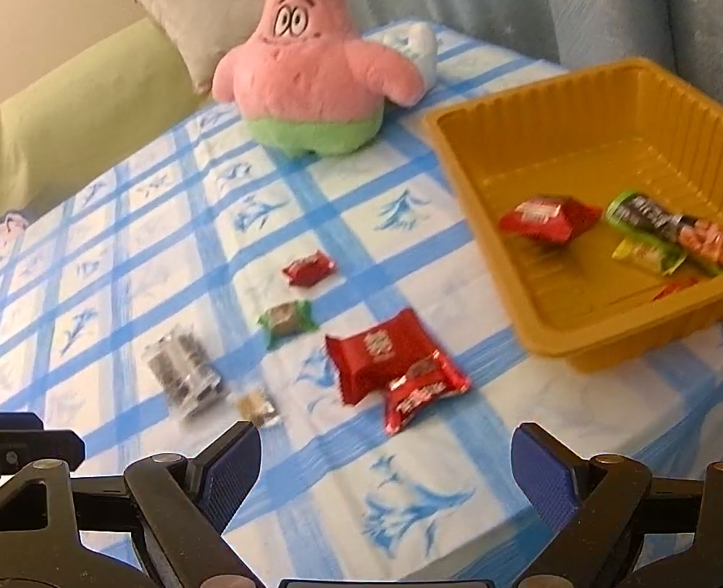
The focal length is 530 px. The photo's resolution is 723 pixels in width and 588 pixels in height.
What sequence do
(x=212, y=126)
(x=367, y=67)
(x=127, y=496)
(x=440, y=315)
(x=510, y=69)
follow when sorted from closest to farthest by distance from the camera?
(x=127, y=496)
(x=440, y=315)
(x=367, y=67)
(x=510, y=69)
(x=212, y=126)

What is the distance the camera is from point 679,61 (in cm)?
47.7

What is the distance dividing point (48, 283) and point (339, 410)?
50.4cm

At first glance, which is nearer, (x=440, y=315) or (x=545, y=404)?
(x=545, y=404)

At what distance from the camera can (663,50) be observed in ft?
1.486

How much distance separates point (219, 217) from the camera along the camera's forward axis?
0.557 metres

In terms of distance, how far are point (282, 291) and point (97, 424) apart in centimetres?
19.3

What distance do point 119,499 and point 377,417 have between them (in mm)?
242

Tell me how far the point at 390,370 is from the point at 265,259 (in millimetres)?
201

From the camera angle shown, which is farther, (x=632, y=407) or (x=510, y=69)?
(x=510, y=69)

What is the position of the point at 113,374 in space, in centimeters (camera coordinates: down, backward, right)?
(7.0, -44.2, -22.1)

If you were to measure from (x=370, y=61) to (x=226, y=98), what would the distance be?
7.97 inches

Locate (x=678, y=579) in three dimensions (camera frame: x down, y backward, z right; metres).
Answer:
(0.035, -0.052, 0.039)

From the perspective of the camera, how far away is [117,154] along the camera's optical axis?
58.51 inches

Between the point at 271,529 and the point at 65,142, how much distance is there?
60.31 inches

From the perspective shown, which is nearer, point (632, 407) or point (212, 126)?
point (632, 407)

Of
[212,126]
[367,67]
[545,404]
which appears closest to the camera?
[545,404]

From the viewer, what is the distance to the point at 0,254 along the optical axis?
791 millimetres

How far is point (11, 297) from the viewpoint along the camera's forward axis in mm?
647

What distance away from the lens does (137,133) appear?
58.42 inches

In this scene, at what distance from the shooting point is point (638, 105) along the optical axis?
1.326ft

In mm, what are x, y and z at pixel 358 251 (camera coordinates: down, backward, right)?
(-34, -435, -3)

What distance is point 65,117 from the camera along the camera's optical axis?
1392 millimetres
